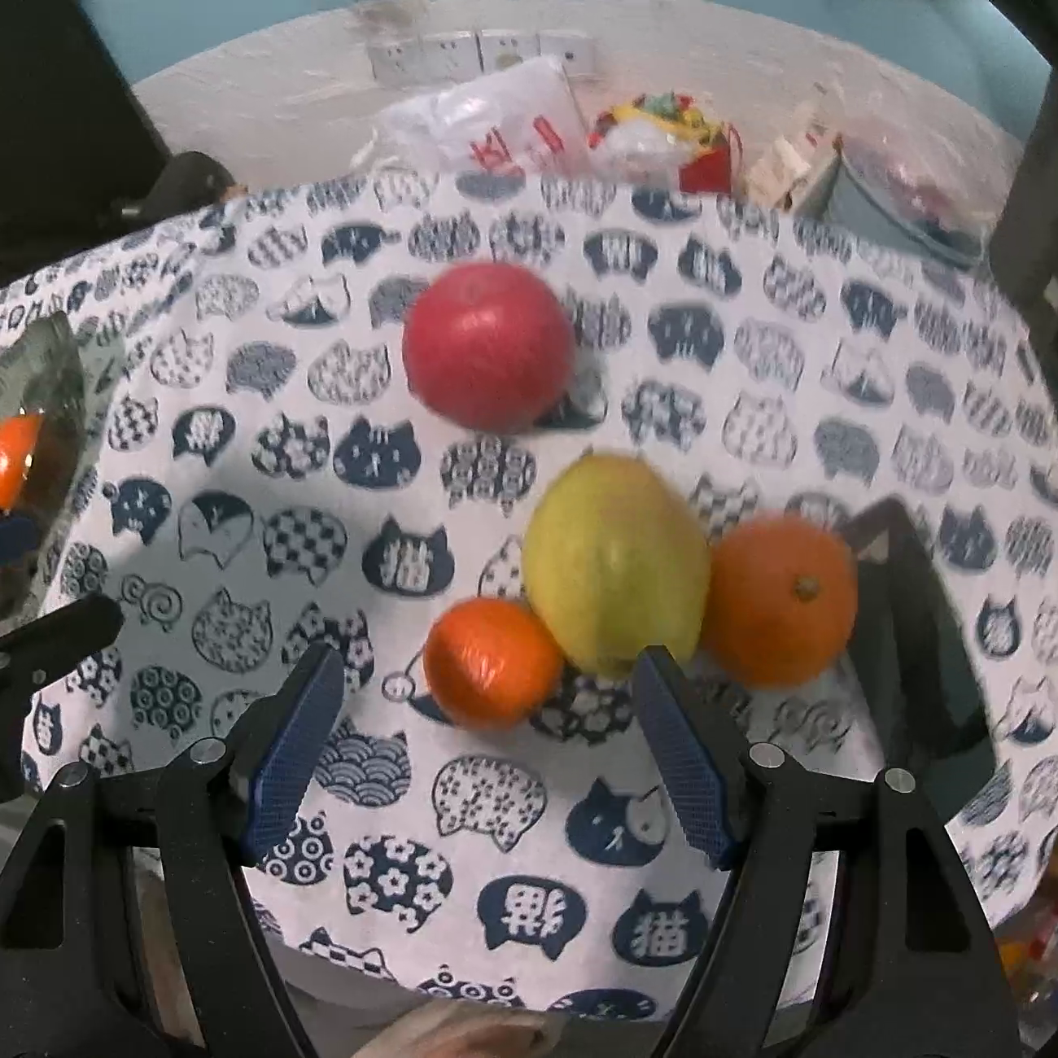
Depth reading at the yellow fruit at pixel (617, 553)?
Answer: 138mm.
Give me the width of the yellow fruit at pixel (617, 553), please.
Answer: 58mm.
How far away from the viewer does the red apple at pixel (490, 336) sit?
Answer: 171mm.
